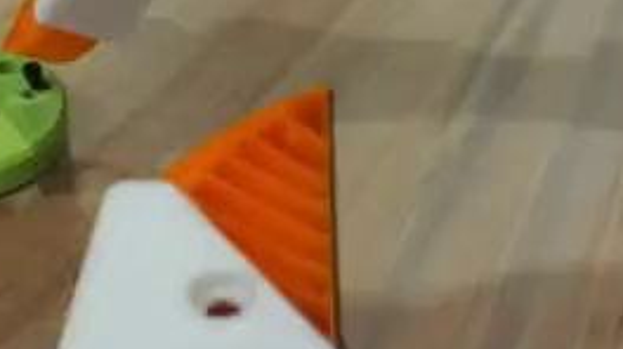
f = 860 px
For this photo, is the spot at pixel (600, 104) or the spot at pixel (312, 137) closer to the camera?
Answer: spot at pixel (312, 137)
In this picture, how far from the camera is the spot at pixel (140, 69) in centimeters? Round it. Number only.
Answer: 44
Is the spot at pixel (215, 208) more remote from the camera than the spot at pixel (206, 10)? (yes/no)
Answer: No
